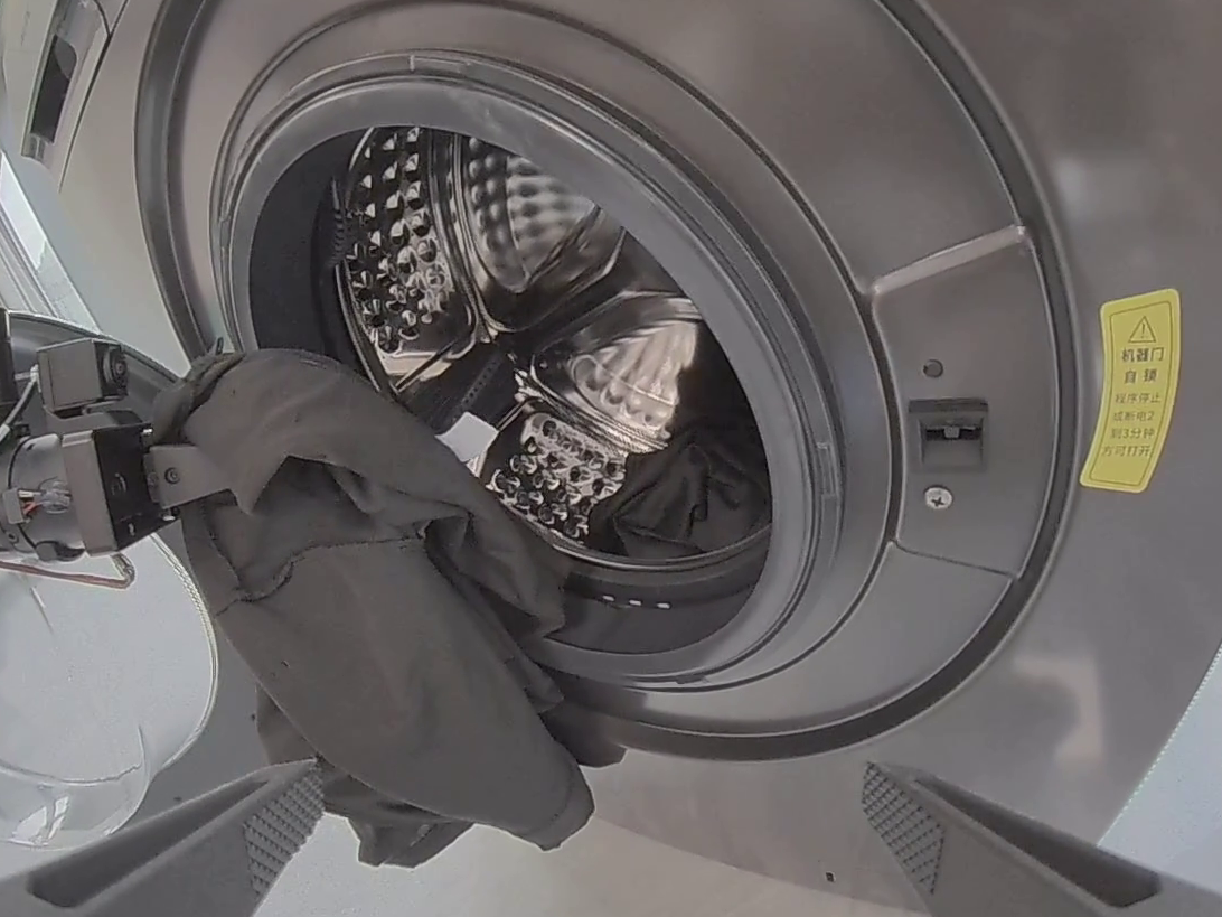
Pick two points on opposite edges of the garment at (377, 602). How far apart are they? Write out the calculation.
Real size ≈ 15.0 cm
Edge pixels: (242, 658), (537, 538)
Apparent size = √((537 − 242)² + (658 − 538)²) = 318 px
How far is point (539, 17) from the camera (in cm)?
12.5
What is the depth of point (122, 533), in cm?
19.7
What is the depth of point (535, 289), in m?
0.55
